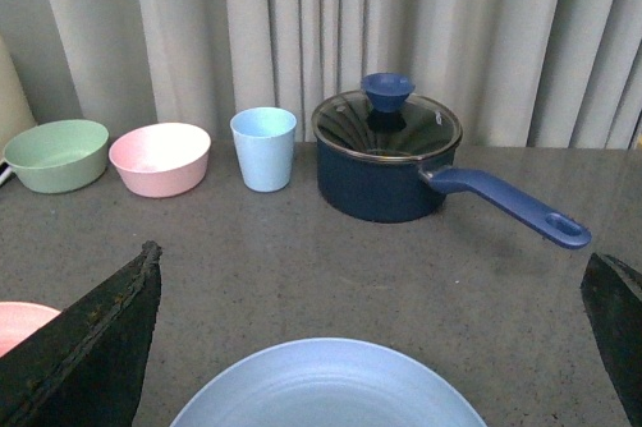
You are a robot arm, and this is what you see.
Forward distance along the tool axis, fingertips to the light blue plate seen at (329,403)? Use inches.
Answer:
6.0
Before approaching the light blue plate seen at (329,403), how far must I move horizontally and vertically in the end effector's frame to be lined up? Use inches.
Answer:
left 0.3 / down 10.7
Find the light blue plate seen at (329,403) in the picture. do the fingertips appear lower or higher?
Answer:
higher
